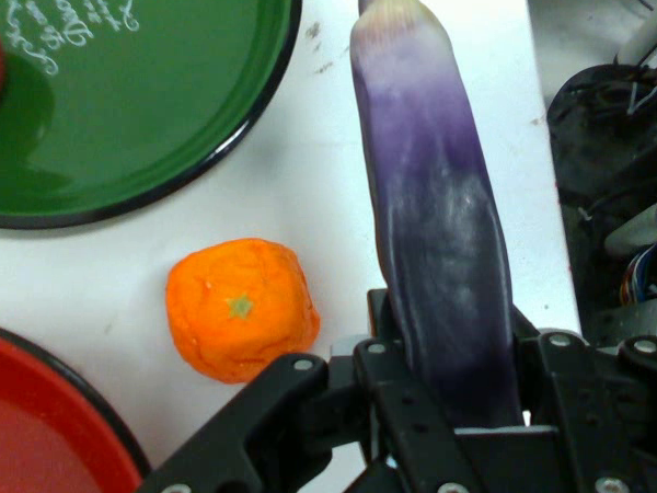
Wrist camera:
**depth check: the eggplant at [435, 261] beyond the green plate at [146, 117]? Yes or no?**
no

